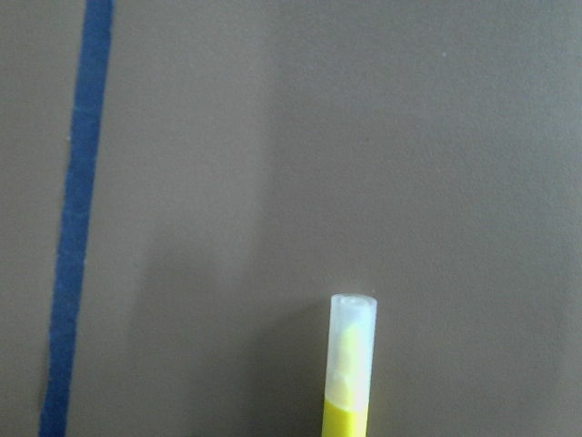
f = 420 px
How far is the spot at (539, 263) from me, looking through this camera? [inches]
6 inches
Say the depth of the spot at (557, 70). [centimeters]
15 centimeters
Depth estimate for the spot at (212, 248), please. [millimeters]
150 millimeters
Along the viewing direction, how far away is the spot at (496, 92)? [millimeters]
146 millimeters
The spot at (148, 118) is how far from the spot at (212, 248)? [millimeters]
50 millimeters
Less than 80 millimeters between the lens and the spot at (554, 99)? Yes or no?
no
